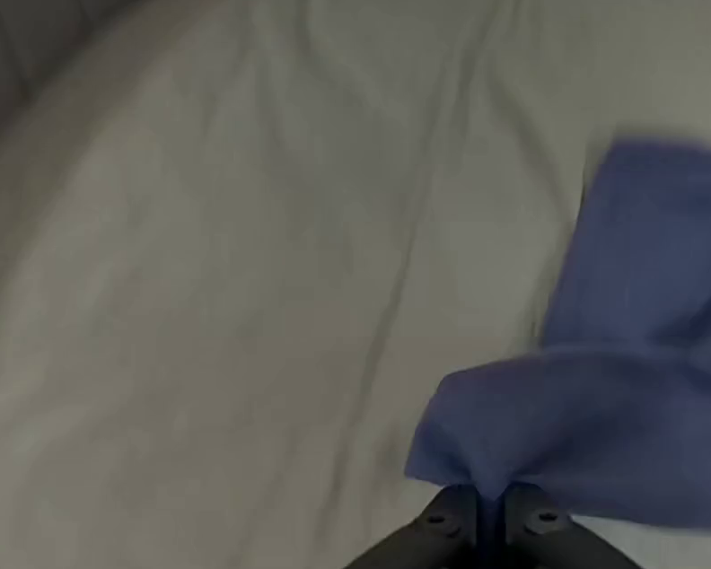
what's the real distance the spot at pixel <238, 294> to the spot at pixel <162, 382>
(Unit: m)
approx. 0.074 meters
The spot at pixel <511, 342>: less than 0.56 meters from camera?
yes
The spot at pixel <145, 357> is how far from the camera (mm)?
approx. 312 millimeters
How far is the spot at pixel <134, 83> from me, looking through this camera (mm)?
approx. 535 millimeters
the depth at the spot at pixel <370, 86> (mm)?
approx. 455 millimeters
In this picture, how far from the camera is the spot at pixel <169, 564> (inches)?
approx. 9.2 inches
